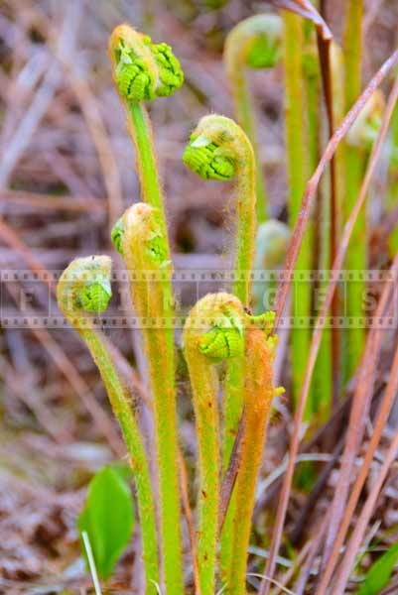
Prompt: Which is farther away in this picture, the green broad leaf at pixel [107, 518] or the fiddlehead at pixel [159, 360]?
Response: The green broad leaf.

Prompt: Sanity check: how long is the fiddlehead at pixel [159, 360] really? Report lengths in cm.
Response: 15.4cm.

Prompt: How long is the green broad leaf at pixel [107, 518], as best you can tell? Report lengths in cm.
Response: 5.6cm.

Prompt: How broad is the curled green tip at pixel [143, 65]? Report lengths in cm.
Response: 2.6cm.

